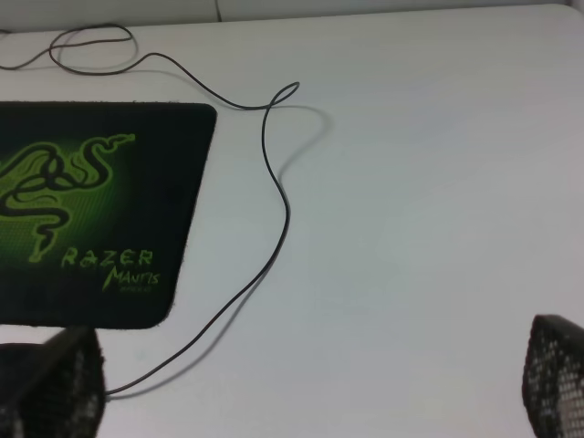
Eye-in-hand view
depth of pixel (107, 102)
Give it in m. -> 0.567 meters
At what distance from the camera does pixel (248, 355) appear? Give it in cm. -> 38.7 centimeters
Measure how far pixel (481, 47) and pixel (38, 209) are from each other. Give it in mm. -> 465 millimeters
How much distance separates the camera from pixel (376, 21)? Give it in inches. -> 24.8 inches
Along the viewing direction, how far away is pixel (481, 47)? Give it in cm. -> 58.5 centimeters
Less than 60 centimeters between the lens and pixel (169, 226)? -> yes
